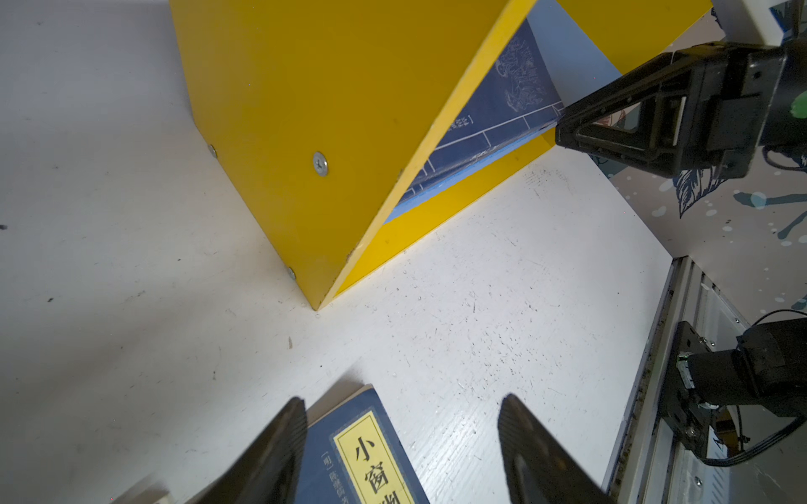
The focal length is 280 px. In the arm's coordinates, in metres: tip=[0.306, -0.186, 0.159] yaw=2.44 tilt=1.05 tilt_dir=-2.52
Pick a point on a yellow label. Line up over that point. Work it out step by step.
Yellow label: at (374, 471)
Spot straight below the gripper: (324, 418)
Error right in the image ≈ 0.037 m
Error up in the image ≈ -0.030 m
Image right, in the arm's axes = (cos(yaw), sin(yaw)) = (cos(2.44), sin(2.44)) = (-0.764, 0.645)
Image up, in the arm's axes = (-sin(yaw), cos(yaw)) = (-0.645, -0.764)
Move = error right × image right + error up × image up = 0.037 × (-0.764, 0.645) + (-0.030) × (-0.645, -0.764) = (-0.009, 0.047) m
Target = tip + move = (0.306, -0.186) + (-0.009, 0.047) = (0.297, -0.139) m
Length of the move = √((-0.009)² + 0.047²) = 0.048 m
Lined up to begin with (within 0.02 m)? 0.048 ≥ 0.02, so no
